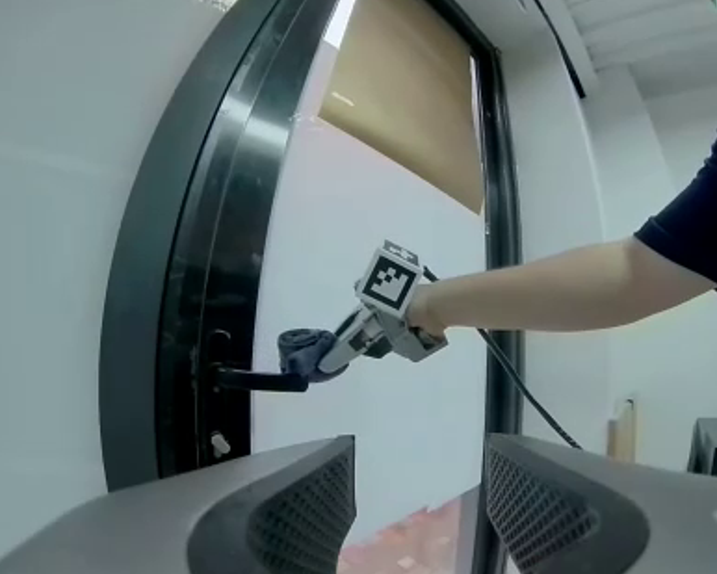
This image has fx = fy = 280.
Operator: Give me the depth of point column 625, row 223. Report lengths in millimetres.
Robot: Around 885 millimetres.
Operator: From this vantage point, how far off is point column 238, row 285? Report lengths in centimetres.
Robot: Around 39 centimetres.
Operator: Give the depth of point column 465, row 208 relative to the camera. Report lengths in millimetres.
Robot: Around 745 millimetres.
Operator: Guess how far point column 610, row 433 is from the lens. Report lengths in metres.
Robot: Around 0.50 metres.
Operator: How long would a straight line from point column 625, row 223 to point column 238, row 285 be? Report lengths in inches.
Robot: Around 57 inches.
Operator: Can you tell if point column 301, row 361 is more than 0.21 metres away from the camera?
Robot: Yes.
